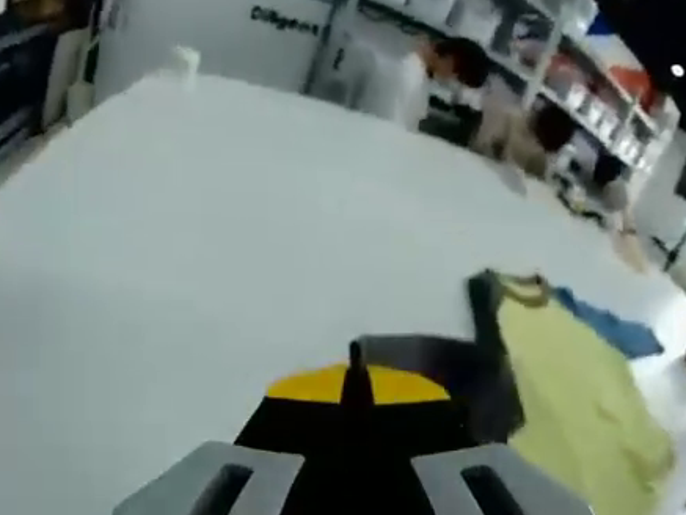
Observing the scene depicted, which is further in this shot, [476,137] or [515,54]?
[515,54]

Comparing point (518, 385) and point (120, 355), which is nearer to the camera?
point (120, 355)

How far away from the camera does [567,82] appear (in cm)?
216.2

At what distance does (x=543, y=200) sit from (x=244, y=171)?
1035mm

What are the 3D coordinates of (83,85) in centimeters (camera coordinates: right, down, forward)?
(-187.3, -114.4, 159.6)

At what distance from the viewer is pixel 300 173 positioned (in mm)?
508

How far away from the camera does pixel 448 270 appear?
437mm

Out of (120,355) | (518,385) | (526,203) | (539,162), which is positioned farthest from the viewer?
(539,162)

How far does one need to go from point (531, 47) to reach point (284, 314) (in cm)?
326.7

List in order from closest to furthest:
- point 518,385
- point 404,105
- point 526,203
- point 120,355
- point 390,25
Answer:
point 120,355 → point 518,385 → point 526,203 → point 404,105 → point 390,25

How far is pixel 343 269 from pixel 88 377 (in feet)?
0.896

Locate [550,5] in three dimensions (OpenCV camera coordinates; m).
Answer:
(1.746, -2.046, 1.772)

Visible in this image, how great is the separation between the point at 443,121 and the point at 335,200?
196.6 cm

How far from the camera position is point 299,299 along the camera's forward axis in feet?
1.012

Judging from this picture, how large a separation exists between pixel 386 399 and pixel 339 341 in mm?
200

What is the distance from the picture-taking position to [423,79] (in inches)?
49.18

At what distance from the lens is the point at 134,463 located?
146mm

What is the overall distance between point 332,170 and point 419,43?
2.399 m

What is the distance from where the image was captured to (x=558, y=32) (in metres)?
1.712

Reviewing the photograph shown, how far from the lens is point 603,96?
2.579m

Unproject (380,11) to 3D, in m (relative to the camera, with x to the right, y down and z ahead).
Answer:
(0.272, -1.803, 1.969)

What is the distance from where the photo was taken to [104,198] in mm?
298

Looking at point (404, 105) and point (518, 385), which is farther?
point (404, 105)
